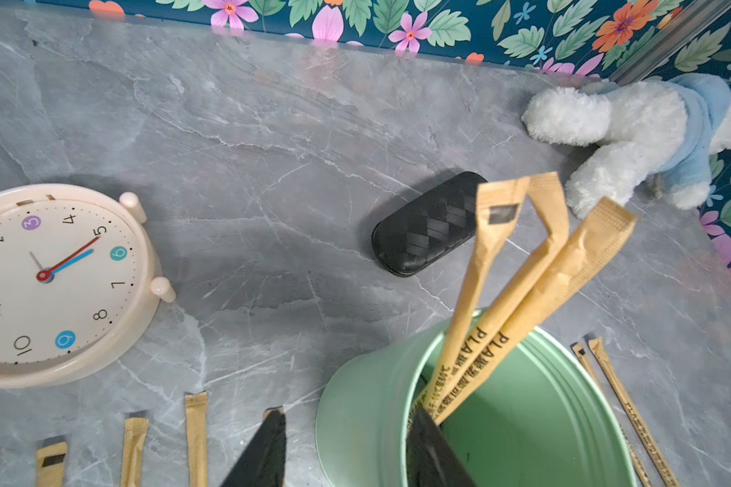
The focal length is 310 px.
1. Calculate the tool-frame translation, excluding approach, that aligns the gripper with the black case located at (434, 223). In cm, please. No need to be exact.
Right 8 cm, then down 3 cm.
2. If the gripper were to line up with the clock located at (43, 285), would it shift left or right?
Left.
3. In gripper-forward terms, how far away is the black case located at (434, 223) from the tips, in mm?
212 mm.
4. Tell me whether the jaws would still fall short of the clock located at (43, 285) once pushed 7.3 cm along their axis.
Yes.
